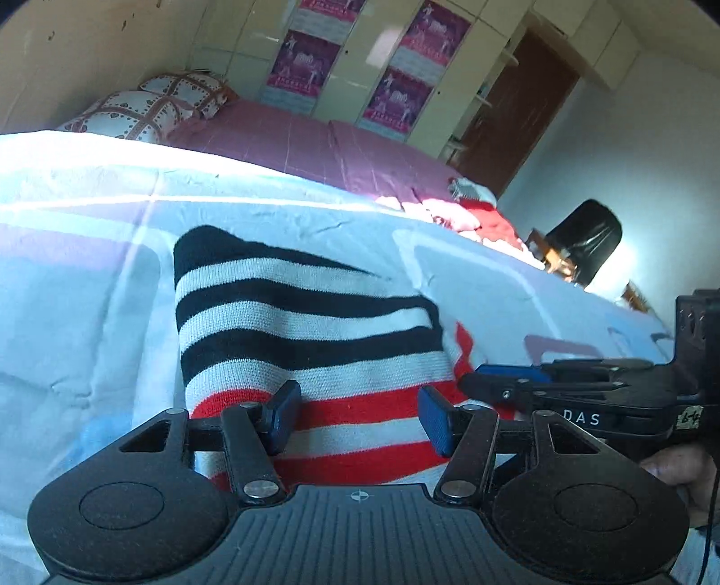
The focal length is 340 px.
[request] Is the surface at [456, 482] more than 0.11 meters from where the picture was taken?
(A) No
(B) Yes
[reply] A
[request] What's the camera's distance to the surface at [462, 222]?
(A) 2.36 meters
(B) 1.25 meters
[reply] B
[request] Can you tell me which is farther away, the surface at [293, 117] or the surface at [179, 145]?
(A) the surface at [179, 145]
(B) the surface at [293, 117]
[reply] B
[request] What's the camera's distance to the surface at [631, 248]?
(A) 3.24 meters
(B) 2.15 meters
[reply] B
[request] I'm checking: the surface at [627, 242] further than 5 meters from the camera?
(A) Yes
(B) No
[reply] B
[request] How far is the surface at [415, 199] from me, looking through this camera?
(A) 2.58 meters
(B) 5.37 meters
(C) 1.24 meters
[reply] C
